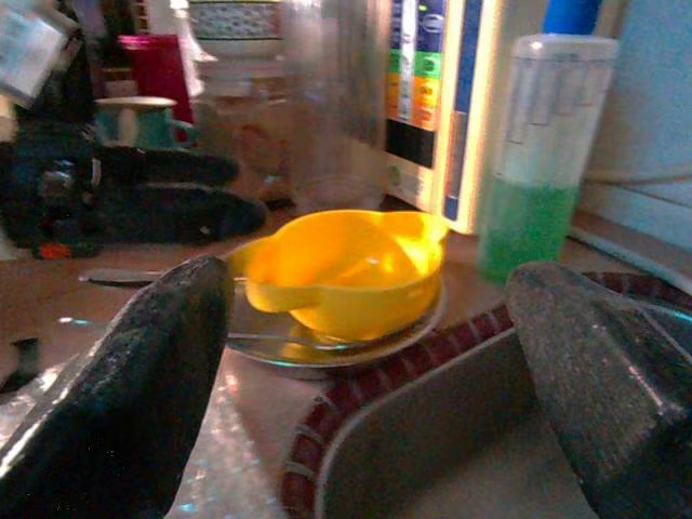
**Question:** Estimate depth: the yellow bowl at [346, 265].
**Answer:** Around 0.329 metres.

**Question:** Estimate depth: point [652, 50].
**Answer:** Around 0.372 metres.

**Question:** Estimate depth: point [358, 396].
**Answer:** Around 0.251 metres.

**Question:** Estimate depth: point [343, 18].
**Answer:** Around 0.351 metres.

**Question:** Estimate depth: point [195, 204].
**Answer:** Around 0.232 metres.

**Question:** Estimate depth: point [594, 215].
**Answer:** Around 0.445 metres.

